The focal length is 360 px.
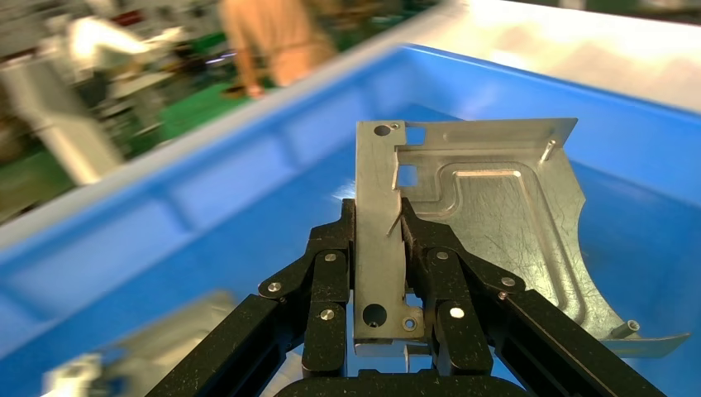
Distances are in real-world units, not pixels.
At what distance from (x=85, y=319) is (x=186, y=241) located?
97 millimetres

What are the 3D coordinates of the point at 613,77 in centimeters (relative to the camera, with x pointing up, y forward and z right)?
(16.1, 45.8, 33.7)

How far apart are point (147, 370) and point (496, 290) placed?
249 mm

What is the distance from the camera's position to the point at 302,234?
320mm

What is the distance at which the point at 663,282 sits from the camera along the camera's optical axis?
24.0cm

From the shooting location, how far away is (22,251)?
0.260 metres

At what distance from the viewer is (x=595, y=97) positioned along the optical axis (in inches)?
11.77

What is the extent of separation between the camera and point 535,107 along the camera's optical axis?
34.2 centimetres

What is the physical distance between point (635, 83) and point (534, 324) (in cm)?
49.7

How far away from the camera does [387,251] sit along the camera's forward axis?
144 mm

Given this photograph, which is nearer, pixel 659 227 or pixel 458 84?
pixel 659 227

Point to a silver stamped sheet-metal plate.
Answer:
(479, 215)

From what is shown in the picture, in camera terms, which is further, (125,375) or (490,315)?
(125,375)

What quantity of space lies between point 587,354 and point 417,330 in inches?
2.14

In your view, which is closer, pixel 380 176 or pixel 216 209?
pixel 380 176

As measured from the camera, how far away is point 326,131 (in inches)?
15.60

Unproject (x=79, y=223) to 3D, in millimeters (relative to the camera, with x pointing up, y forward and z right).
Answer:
(-16, 276, -210)

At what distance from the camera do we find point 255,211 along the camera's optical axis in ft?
1.159
